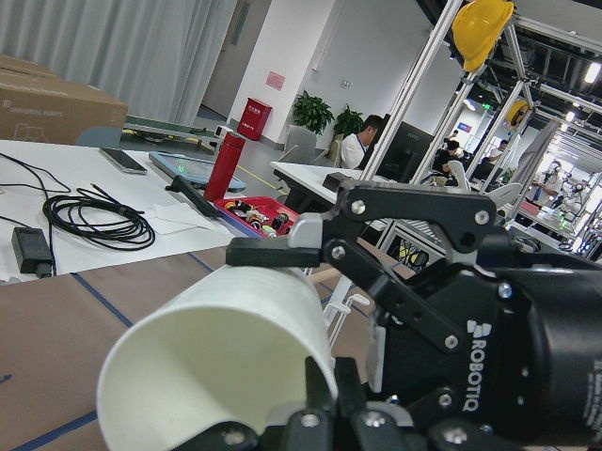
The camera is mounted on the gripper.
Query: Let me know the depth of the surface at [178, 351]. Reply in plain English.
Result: Depth: 187 mm.
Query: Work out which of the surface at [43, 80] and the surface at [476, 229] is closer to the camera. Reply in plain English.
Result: Closer: the surface at [476, 229]
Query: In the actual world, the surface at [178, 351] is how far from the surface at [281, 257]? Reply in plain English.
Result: I'd say 63 mm.
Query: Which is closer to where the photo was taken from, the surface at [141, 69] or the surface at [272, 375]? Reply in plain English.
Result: The surface at [272, 375], it seems.
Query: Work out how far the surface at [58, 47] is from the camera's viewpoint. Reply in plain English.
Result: 3267 mm or so.
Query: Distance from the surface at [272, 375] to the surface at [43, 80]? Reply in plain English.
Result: Roughly 3250 mm in a straight line.
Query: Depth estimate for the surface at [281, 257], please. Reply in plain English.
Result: That's 172 mm.
